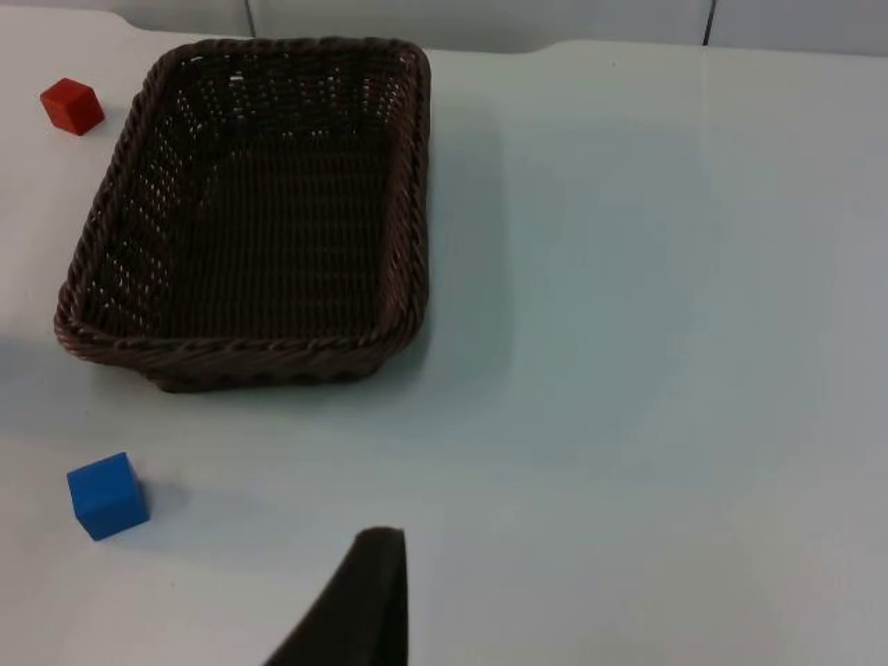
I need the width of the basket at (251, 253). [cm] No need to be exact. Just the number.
19
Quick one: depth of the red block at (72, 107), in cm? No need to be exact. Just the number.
64
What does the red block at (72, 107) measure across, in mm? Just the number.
38
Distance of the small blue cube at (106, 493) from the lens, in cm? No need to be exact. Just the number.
42
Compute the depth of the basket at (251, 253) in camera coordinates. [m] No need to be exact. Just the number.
0.55
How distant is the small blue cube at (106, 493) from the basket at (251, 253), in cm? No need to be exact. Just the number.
20
